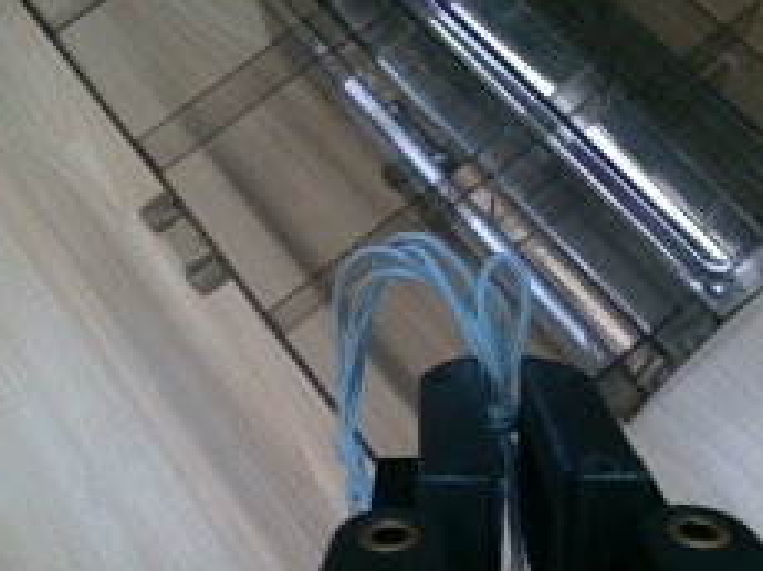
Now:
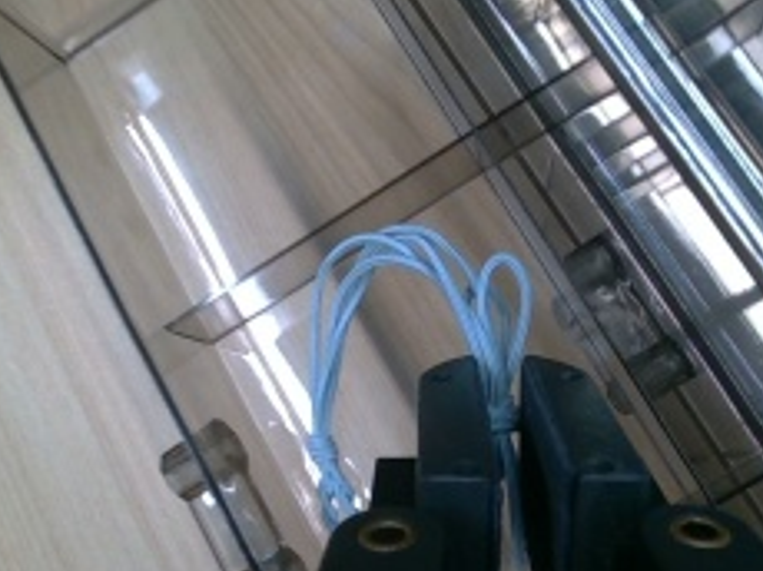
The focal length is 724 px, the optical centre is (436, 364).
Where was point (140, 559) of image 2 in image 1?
[112, 397]
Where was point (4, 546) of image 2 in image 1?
[3, 406]
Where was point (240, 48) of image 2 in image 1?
[161, 61]
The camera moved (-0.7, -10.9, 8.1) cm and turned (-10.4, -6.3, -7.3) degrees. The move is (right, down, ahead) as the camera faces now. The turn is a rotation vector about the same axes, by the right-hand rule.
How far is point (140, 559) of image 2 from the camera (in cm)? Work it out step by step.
Match in image 1: (112, 397)
Lens distortion: small
With the camera's turn undone = (112, 397) rotated by (10.4, 6.3, 7.3) degrees = (207, 231)
Parallax in y = 231 - 559 = -328 px
Pixels from centre = 231 - 364 = -133 px
Depth = (focal length · move down - pixels from centre · move ahead) / parallax = (724 · (-10.9) - (-133) · 8.1) / (-328) = (-7891.6 - (-1077.3)) / (-328) = -6814.3 / (-328) = 20.8 cm
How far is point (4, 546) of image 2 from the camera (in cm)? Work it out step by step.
Match in image 1: (3, 406)
Lens distortion: small
With the camera's turn undone = (3, 406) rotated by (10.4, 6.3, 7.3) degrees = (107, 227)
Parallax in y = 227 - 546 = -319 px
Pixels from centre = 227 - 364 = -137 px
Depth = (focal length · move down - pixels from centre · move ahead) / parallax = (724 · (-10.9) - (-137) · 8.1) / (-319) = (-7891.6 - (-1109.7)) / (-319) = -6781.9 / (-319) = 21.3 cm
